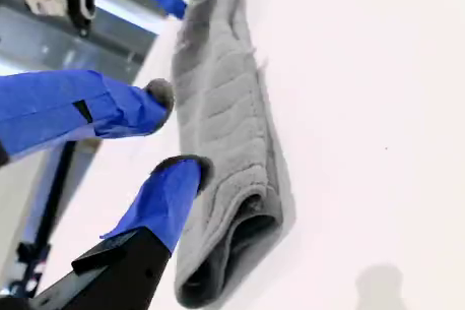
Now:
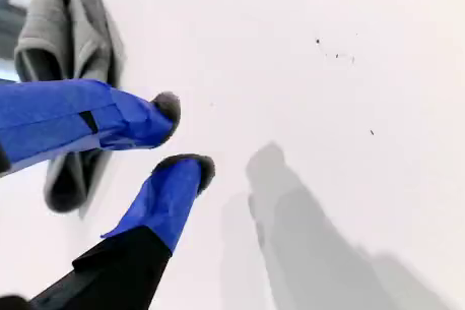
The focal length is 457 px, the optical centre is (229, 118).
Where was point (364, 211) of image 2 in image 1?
out of view
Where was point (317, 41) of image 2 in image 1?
out of view
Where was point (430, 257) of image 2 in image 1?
out of view
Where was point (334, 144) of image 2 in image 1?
out of view
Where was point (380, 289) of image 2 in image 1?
out of view
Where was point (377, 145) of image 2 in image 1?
out of view
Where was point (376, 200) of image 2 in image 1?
out of view
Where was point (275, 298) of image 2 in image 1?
out of view
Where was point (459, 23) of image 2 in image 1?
out of view
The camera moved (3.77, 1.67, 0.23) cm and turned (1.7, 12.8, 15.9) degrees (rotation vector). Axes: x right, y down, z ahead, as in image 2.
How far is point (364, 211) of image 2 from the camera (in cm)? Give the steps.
Same point in image 1: out of view, so can't triangulate
Estimated depth ≈ 11.2 cm
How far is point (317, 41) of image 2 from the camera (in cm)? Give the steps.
Same point in image 1: out of view, so can't triangulate
Estimated depth ≈ 13.7 cm
